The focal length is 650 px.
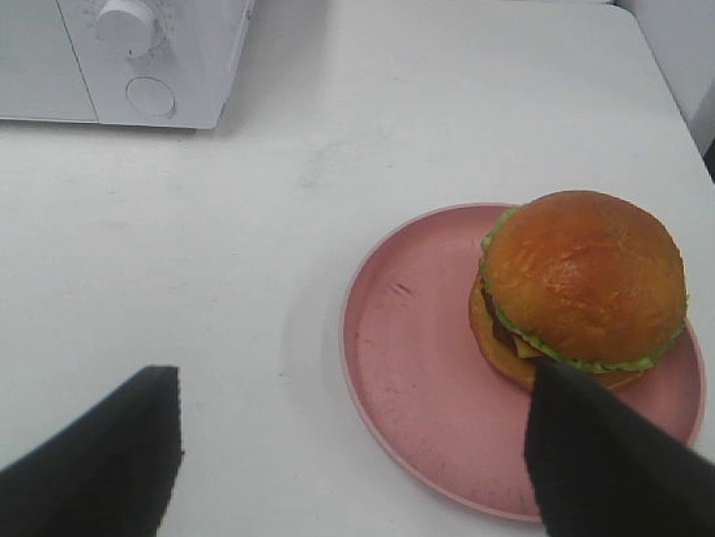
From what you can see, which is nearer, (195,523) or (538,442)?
(538,442)

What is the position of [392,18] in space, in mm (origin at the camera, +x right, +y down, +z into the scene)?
(35, -253, 653)

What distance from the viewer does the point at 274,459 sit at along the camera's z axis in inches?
14.45

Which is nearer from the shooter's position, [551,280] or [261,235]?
[551,280]

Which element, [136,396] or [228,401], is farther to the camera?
[228,401]

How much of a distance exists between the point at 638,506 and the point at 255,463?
1.008ft

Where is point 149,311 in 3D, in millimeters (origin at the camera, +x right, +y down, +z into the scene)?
(-135, 28, 425)

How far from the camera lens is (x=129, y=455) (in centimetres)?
9.5

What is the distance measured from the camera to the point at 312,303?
432 millimetres

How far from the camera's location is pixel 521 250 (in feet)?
1.111

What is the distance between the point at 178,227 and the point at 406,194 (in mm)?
172

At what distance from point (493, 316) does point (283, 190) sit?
203 millimetres

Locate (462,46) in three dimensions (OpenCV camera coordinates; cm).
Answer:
(10.2, -21.5, 62.5)

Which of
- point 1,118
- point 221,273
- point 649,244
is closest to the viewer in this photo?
point 649,244

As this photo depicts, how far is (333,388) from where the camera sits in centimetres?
39.4

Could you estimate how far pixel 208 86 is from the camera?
0.484 m

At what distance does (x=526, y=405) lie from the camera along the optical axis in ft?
1.262

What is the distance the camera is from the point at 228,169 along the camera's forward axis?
0.511 m

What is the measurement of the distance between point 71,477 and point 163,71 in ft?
1.446

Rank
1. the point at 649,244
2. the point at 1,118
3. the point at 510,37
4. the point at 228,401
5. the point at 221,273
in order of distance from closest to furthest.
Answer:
the point at 649,244
the point at 228,401
the point at 221,273
the point at 1,118
the point at 510,37

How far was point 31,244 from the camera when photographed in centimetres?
45.8

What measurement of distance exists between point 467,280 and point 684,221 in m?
0.182

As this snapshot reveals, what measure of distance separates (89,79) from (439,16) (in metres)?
0.352
